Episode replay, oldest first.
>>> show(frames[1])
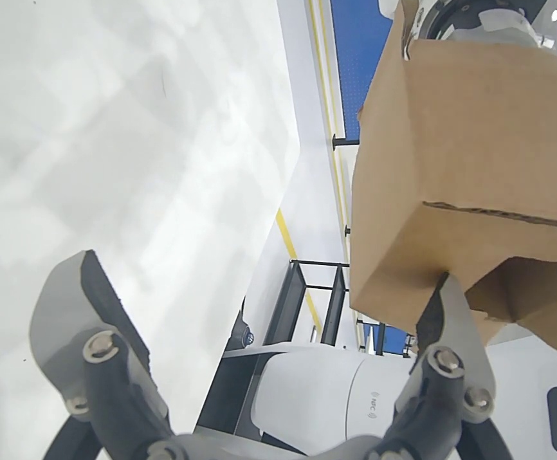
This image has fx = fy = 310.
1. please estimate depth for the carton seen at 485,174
3.4 inches
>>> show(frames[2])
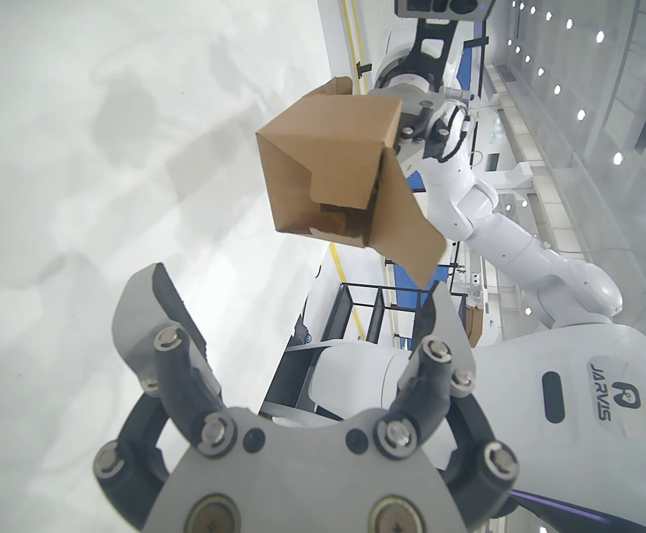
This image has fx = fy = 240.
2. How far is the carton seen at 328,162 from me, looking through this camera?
5.6 inches
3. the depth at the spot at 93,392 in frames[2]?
6.7 inches
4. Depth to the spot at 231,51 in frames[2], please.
10.4 inches
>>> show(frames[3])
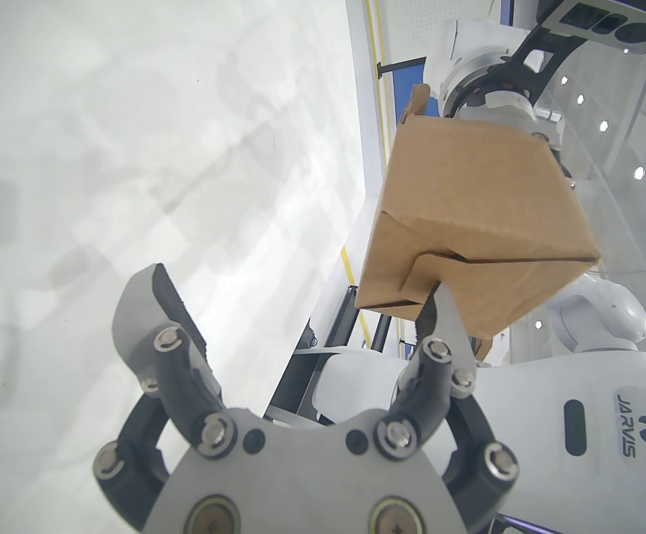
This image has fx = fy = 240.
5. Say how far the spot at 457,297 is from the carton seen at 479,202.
1.9 inches
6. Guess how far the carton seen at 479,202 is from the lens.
3.7 inches
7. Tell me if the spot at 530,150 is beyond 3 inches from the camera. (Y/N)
Y
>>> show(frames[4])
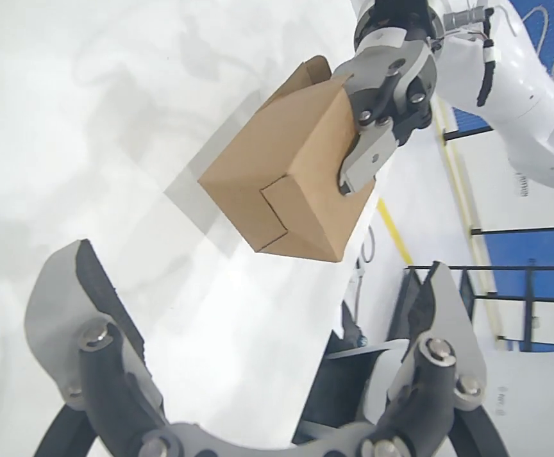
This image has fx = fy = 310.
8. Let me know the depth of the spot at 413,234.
92.7 inches
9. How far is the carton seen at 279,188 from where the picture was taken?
6.6 inches
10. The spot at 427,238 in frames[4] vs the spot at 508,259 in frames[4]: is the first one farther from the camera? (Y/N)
N
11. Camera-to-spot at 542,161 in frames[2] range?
175.8 inches
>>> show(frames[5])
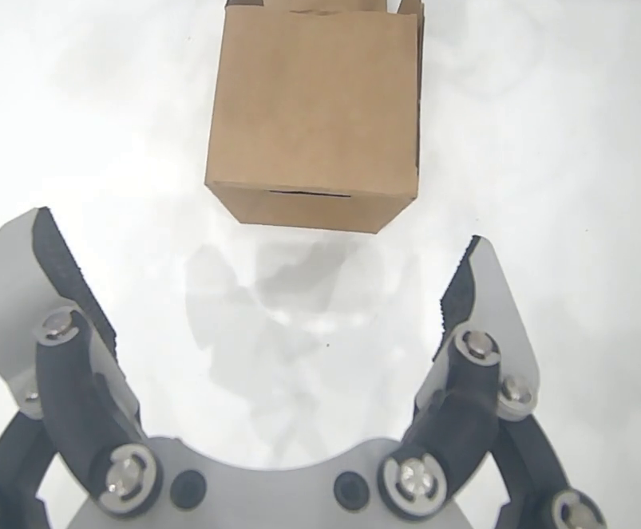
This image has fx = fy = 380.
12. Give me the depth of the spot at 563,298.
8.9 inches
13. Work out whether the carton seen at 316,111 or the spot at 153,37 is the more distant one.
the spot at 153,37
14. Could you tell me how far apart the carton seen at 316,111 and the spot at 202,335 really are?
5.3 inches
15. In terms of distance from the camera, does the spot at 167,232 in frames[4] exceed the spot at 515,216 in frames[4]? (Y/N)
N
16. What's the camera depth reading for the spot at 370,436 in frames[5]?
8.4 inches
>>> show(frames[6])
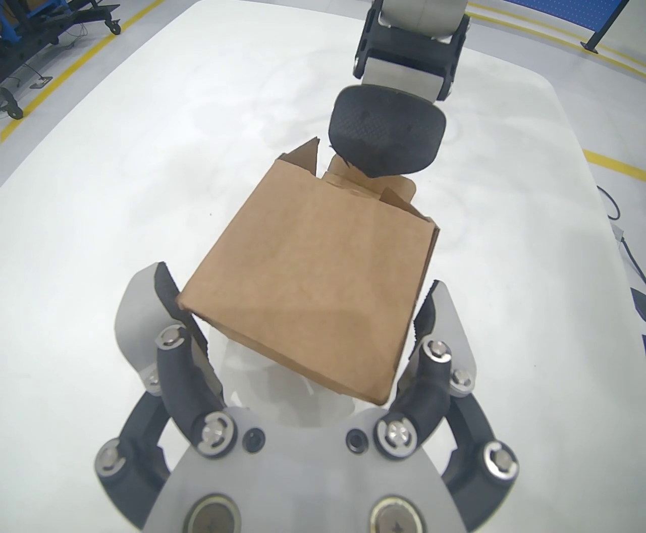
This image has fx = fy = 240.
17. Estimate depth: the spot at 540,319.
7.1 inches
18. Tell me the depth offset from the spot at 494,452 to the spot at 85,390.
3.0 inches
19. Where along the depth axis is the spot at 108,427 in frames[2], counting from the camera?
7.1 inches
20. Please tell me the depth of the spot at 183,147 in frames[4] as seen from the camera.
10.7 inches
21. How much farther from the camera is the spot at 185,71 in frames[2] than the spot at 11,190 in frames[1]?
1.9 inches
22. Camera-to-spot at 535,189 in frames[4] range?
117.8 inches
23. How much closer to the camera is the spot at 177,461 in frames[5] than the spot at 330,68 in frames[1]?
112.4 inches
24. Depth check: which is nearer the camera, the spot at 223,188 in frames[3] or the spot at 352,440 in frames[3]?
the spot at 352,440 in frames[3]
